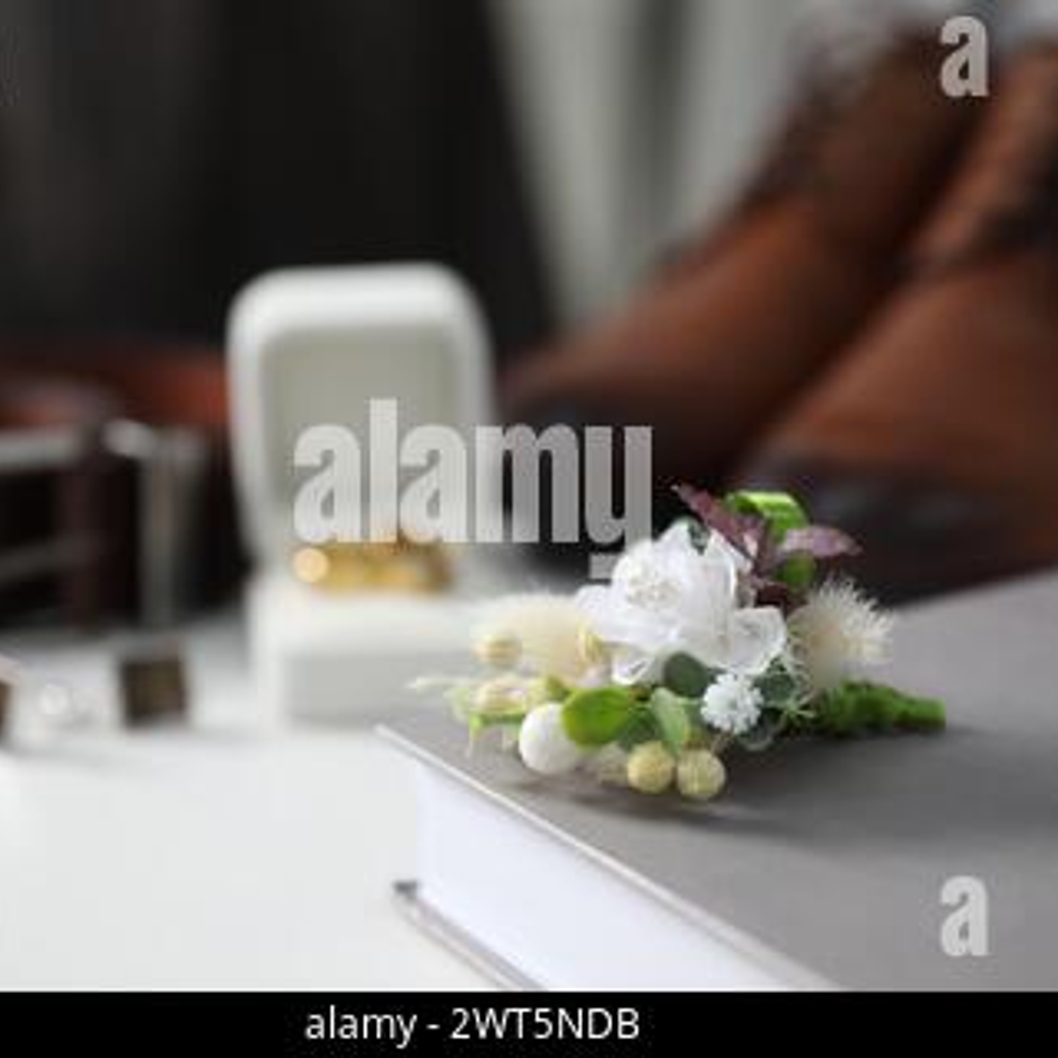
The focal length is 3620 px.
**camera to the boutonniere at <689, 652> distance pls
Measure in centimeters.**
53.9cm, roughly.

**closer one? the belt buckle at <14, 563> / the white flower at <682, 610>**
The white flower is closer to the camera.

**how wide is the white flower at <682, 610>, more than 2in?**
No

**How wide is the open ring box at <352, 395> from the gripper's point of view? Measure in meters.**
Maybe 0.052m.

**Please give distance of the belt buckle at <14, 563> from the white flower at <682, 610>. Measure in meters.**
0.211m or so.

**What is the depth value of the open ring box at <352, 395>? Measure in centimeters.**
73.4cm from the camera.

